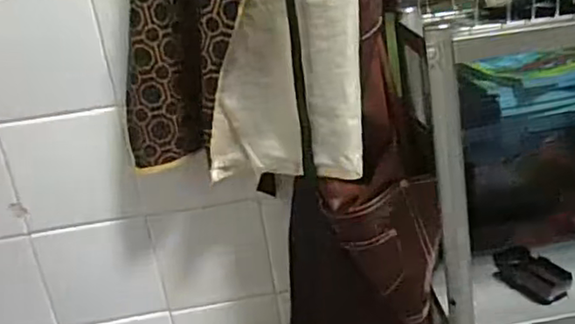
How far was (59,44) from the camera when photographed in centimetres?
76.9

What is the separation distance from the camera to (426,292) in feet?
2.568

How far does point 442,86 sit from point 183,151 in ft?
1.094

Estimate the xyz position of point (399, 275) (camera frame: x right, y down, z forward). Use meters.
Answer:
(0.143, 0.142, 0.768)

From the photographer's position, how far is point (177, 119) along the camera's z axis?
76.5 cm

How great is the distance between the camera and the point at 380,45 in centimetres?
71.8

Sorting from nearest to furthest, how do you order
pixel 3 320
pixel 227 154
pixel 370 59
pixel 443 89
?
1. pixel 443 89
2. pixel 370 59
3. pixel 227 154
4. pixel 3 320

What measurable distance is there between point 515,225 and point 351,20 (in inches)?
20.29

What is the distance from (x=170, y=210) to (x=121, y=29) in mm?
247

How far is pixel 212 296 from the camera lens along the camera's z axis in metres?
0.905

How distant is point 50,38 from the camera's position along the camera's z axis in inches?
30.17

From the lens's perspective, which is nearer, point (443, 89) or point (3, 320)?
point (443, 89)

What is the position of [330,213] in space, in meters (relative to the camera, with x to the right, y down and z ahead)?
(0.055, 0.062, 0.751)

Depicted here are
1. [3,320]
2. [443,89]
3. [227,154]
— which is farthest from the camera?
[3,320]

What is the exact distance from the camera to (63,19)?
761 millimetres

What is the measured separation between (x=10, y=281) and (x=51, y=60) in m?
0.308

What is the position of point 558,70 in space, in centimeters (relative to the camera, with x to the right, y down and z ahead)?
(40.6, -13.6, 87.4)

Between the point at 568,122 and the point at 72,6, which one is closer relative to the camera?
the point at 72,6

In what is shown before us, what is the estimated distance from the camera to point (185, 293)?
2.970 feet

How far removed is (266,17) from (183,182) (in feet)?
0.846

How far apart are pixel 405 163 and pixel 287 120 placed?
0.158m

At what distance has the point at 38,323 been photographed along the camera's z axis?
0.898m

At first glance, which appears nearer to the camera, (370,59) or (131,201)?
(370,59)
